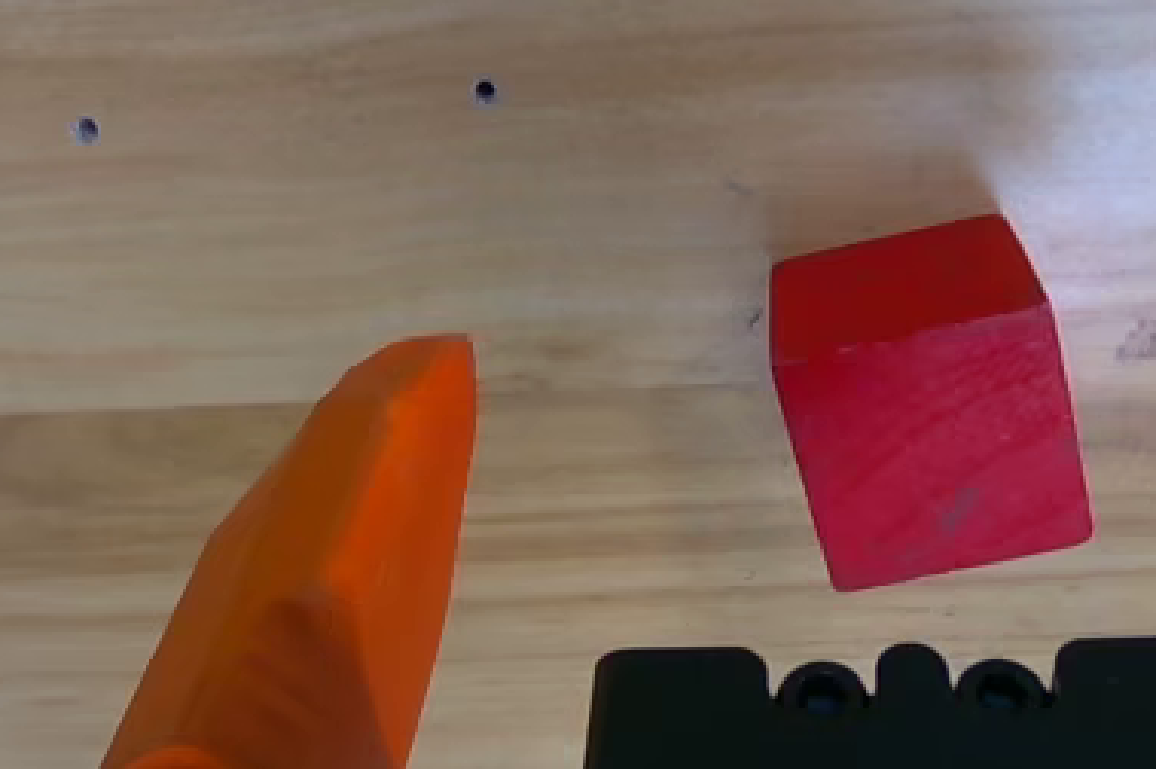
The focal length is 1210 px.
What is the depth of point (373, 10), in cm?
18.9
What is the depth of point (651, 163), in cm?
19.8
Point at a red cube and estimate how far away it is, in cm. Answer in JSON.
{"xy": [934, 401], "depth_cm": 16.7}
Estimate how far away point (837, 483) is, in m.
0.17
